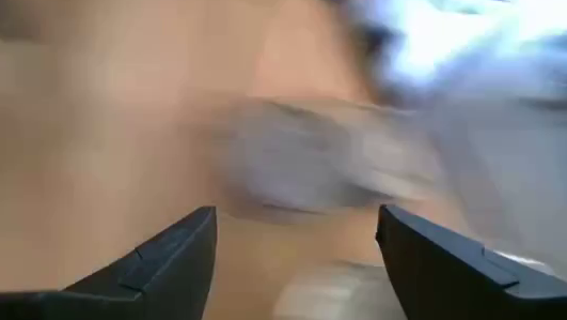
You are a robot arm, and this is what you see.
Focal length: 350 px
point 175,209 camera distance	27.1 centimeters
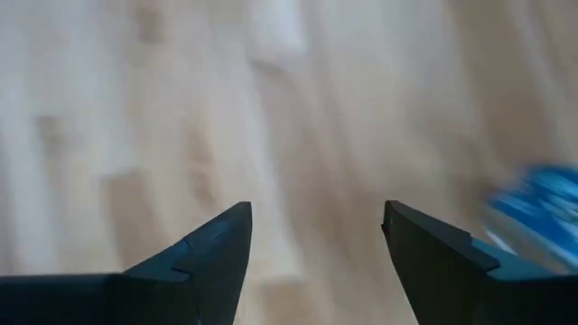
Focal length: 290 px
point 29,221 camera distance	23.1 centimeters
